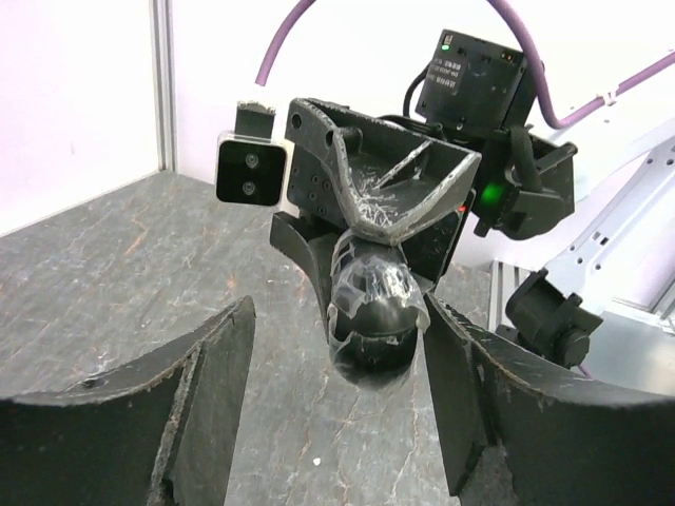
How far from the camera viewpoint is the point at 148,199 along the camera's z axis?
763 mm

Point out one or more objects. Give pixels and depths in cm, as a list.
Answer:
- case (372, 316): 10.2 cm

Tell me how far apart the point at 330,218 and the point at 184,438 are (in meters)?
0.158

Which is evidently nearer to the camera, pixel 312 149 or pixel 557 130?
pixel 312 149

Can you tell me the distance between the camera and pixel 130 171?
834 mm

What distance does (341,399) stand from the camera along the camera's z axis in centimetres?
46.1

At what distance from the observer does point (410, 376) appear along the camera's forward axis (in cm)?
50.7

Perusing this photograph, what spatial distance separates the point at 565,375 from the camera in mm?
84

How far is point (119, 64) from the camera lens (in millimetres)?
733

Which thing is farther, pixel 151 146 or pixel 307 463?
pixel 151 146

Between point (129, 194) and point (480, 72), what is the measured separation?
0.724 meters

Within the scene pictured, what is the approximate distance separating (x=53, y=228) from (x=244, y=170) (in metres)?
0.548

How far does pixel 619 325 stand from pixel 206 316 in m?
0.654

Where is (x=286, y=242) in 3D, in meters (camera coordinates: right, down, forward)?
(-0.032, -0.007, 0.233)

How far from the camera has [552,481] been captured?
6.3 cm

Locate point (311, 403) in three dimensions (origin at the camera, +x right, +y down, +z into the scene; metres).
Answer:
(-0.035, 0.161, 0.449)

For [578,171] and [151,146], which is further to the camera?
[151,146]

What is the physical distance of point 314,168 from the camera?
0.228m
